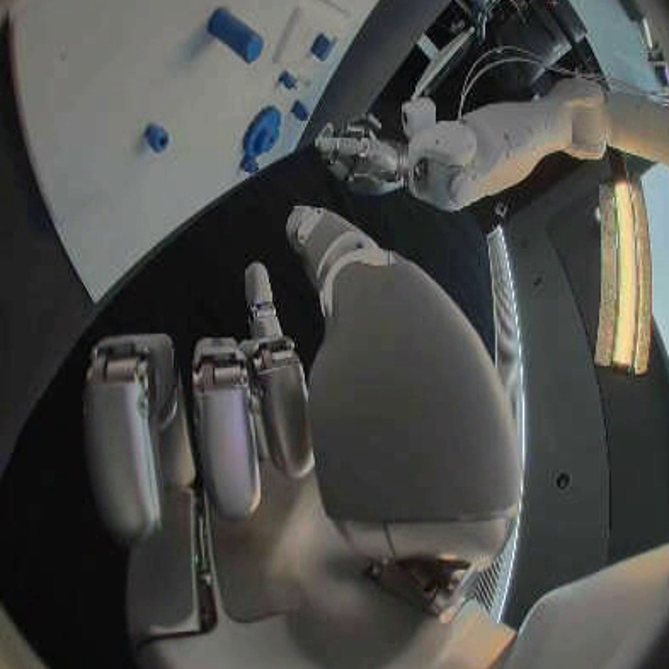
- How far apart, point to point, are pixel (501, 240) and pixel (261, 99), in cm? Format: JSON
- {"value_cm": 267.4}
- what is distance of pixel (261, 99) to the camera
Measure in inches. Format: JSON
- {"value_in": 7.6}
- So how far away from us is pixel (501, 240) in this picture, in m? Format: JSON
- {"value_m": 2.013}
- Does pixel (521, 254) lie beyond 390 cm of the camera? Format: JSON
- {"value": false}
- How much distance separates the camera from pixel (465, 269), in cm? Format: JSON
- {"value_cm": 159.4}
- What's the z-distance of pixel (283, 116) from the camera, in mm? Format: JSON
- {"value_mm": 259}
